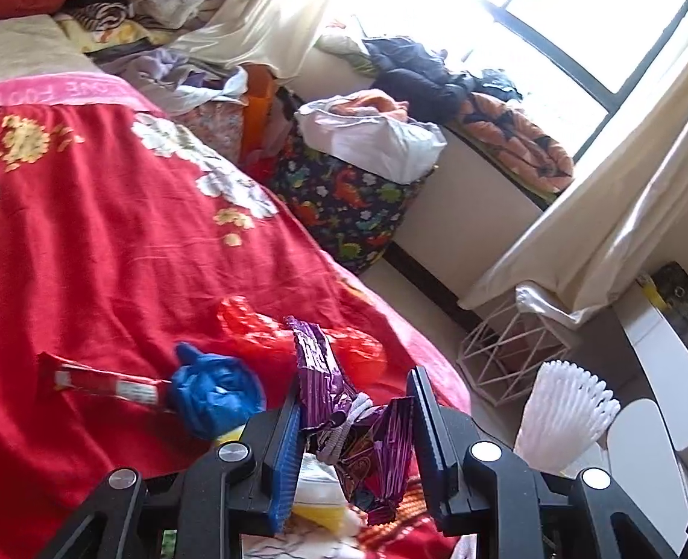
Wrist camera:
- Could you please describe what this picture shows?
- A black two-fingered gripper holds a crumpled shiny purple wrapper above a red flowered bedspread with other wrappers and bags on it, while clothes are piled near a bright window.
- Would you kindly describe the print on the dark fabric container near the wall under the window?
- It has a colourful print of dinosaurs and small plant-like shapes on a dark background.
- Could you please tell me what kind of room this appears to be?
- A cluttered bedroom.
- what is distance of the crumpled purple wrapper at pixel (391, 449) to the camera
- 10.5 cm.
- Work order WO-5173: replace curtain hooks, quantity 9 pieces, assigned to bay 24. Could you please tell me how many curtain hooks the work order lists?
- The work order lists 9 pieces.
